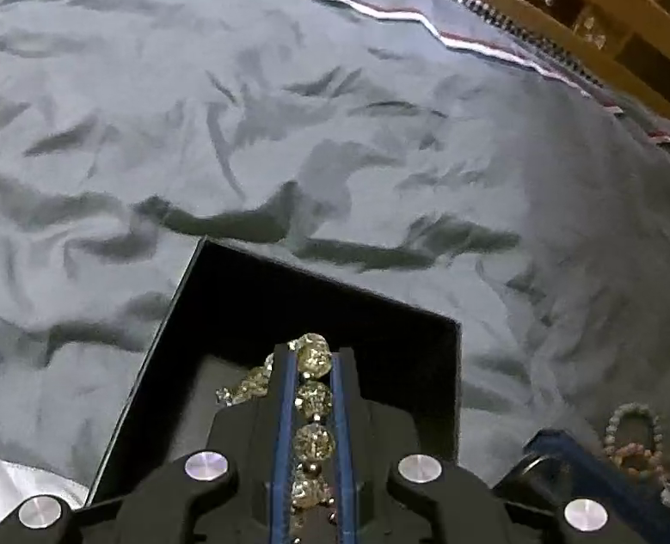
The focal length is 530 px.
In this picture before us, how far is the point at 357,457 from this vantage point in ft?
0.28

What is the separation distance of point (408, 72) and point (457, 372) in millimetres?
328

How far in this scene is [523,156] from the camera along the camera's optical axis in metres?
0.44

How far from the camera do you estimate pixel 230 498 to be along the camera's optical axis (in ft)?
0.24

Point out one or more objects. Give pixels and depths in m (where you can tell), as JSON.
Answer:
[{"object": "yellow-green beaded bracelet", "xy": [311, 428]}, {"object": "open black box", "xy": [322, 295], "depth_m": 0.222}]

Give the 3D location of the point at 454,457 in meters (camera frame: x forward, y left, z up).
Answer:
(0.187, -0.045, -0.070)

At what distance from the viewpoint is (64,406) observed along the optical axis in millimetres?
194

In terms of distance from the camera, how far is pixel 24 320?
0.655 ft

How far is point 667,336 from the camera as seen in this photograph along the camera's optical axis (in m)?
0.42

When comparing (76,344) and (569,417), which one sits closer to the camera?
(76,344)

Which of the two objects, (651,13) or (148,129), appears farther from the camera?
(651,13)

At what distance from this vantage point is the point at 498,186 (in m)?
0.39

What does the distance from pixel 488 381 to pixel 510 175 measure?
185 mm

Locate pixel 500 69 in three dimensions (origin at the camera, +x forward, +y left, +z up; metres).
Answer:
(0.540, -0.185, 0.223)

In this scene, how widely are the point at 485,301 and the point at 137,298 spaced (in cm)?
21.2

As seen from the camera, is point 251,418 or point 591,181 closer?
point 251,418

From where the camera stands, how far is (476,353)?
30.1 centimetres

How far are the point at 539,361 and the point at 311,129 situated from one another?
0.716 ft
